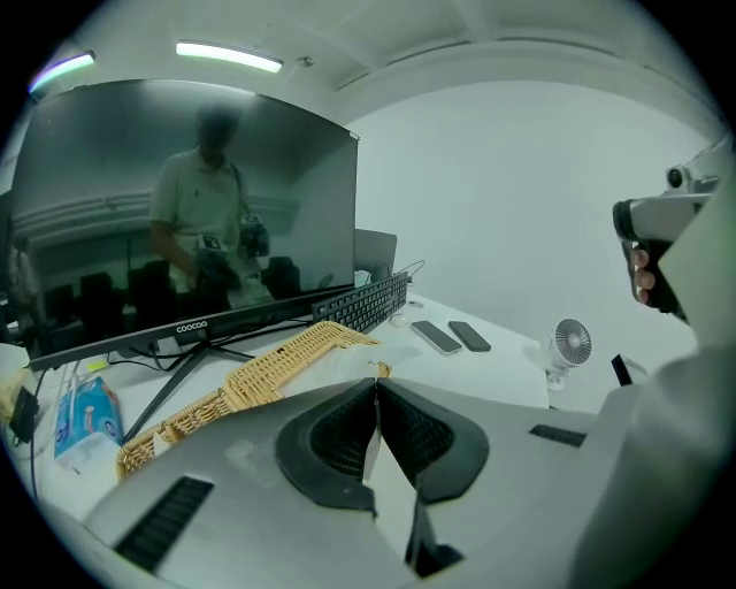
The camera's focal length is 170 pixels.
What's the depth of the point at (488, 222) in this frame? The point at (488, 222) sits about 52.6 cm away.
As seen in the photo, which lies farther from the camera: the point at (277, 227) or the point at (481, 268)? My answer is the point at (481, 268).
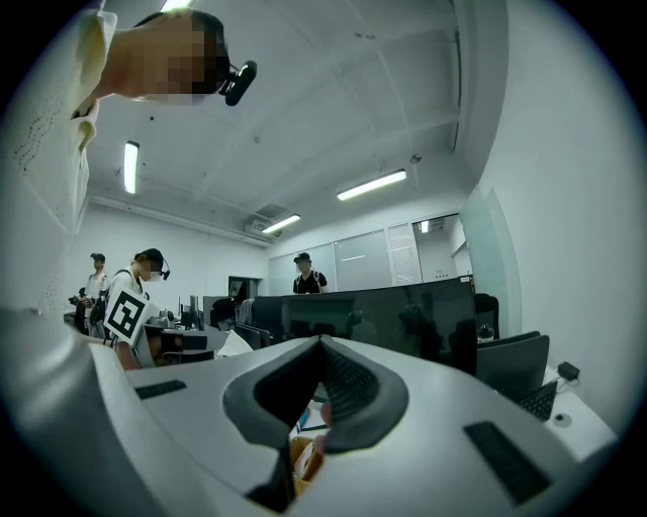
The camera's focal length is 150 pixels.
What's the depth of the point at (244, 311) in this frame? The point at (244, 311) sits about 221.3 cm away.
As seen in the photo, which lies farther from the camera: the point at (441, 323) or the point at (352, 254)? My answer is the point at (352, 254).
